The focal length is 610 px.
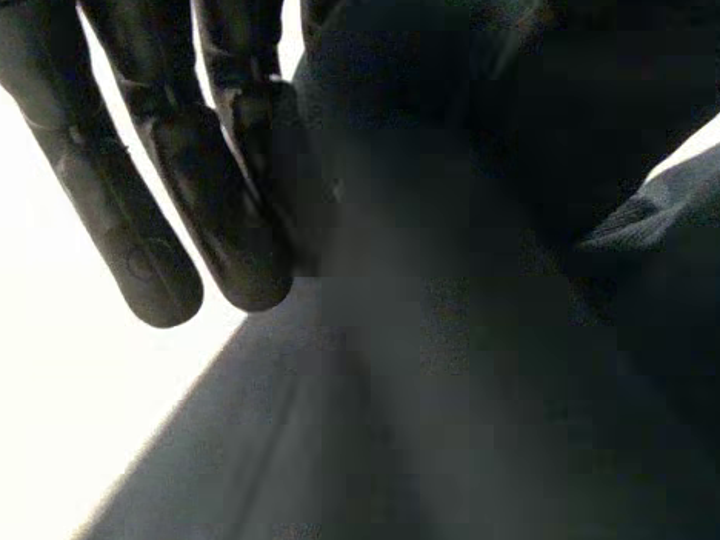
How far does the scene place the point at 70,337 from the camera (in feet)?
2.078

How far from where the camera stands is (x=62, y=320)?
0.636m

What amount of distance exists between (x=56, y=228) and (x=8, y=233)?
53 mm

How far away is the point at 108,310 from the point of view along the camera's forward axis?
678 mm

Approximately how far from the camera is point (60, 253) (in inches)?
26.37

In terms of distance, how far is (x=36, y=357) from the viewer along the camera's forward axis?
0.601 m

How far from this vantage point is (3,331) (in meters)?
0.592

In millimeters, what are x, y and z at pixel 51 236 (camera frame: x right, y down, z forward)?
(-353, -39, 672)

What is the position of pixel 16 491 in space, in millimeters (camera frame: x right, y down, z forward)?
(-324, 208, 535)

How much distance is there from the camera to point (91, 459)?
0.591 metres

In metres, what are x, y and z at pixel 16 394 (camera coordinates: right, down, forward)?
(-0.343, 0.124, 0.573)

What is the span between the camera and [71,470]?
0.573 m

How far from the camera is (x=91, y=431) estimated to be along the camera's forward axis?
0.603 m
